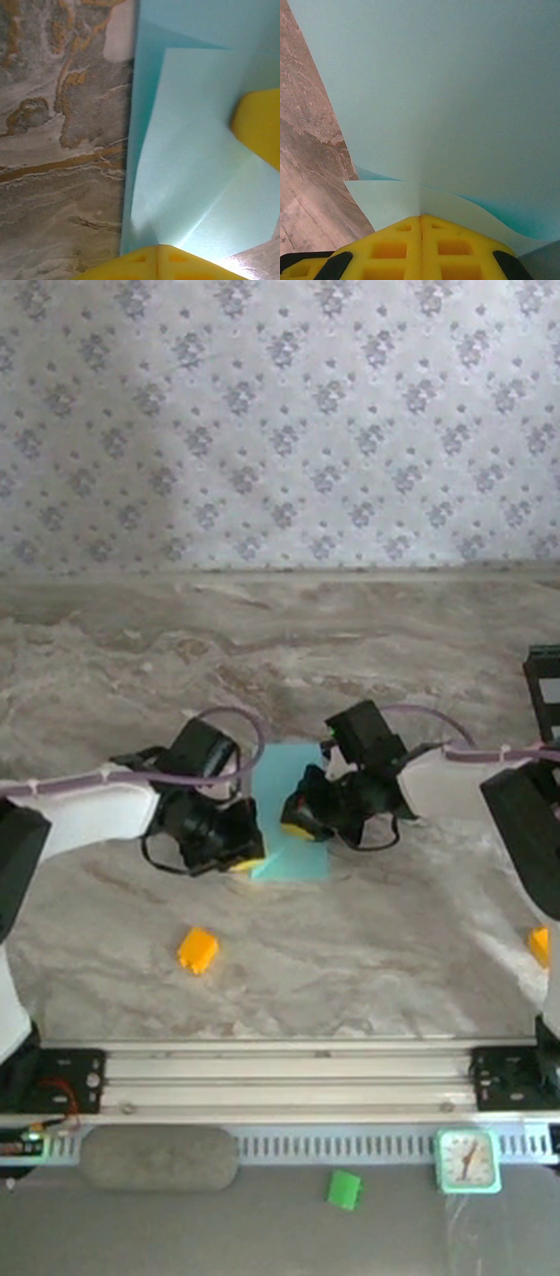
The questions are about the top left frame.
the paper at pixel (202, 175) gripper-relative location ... right: 17mm / up: 25mm / forward: 16mm
